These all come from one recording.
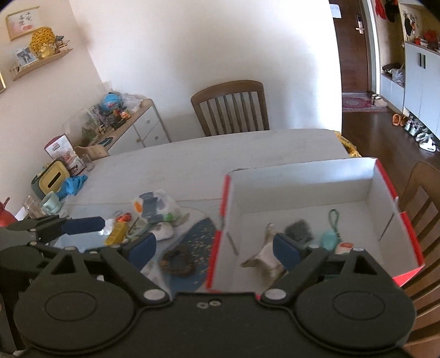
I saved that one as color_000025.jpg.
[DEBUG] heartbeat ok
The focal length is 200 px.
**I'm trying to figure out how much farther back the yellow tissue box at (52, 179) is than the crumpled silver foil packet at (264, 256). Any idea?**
Just about 18.1 inches.

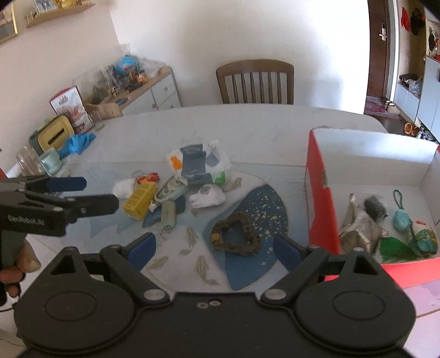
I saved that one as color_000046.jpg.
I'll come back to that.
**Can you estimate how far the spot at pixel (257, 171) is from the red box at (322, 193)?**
Approximately 7.4 inches.

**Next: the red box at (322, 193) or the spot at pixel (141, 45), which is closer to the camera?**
That's the red box at (322, 193).

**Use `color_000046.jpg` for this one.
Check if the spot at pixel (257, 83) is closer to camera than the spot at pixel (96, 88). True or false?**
false

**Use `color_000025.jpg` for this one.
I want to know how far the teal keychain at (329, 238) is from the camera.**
That's 11.7 inches.

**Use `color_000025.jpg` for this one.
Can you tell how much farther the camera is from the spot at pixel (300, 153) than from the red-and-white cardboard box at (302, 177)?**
It's 6.8 inches deeper.

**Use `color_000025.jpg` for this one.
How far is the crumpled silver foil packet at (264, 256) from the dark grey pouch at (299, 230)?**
Around 3.3 inches.

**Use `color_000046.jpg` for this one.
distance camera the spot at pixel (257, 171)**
About 15.3 inches.

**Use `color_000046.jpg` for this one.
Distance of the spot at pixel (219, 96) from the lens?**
50.4 inches.

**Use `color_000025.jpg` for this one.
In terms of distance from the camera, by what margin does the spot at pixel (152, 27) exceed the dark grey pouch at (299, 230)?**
It's 24.6 inches farther away.

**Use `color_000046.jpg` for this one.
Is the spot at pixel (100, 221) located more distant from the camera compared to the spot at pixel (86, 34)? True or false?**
false

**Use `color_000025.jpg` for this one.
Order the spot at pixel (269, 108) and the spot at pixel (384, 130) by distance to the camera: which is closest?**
The spot at pixel (269, 108) is the nearer one.

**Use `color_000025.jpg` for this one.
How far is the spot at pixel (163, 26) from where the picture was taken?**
Maybe 37.2 inches.

